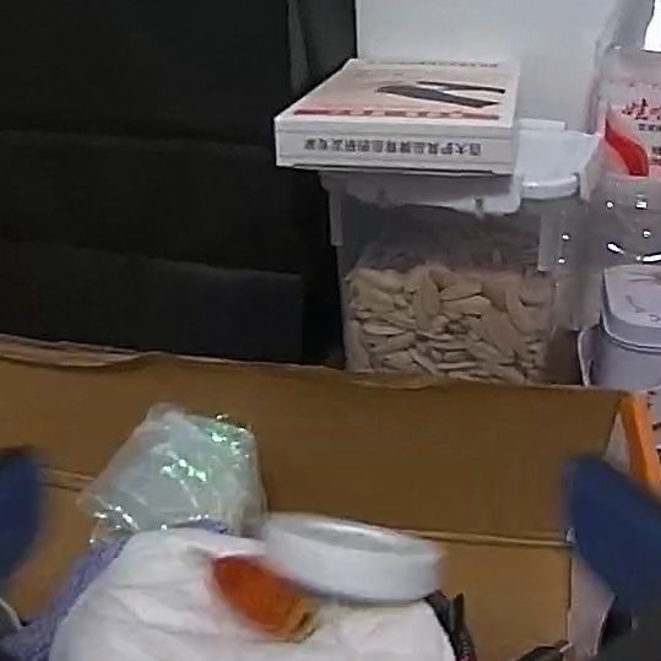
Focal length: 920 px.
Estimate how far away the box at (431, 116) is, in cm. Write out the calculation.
Physical span ≈ 9.8 cm
Opposite edges: (279, 114), (516, 118)
Apparent span = √((516 − 279)² + (118 − 114)²) = 237 px
Distance from the camera = focal length × physical span / apparent span = 920 × 9.8 / 237 = 38.0 cm
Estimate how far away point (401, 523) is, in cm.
34.1
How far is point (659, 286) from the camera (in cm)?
41.5
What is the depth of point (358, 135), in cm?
36.8
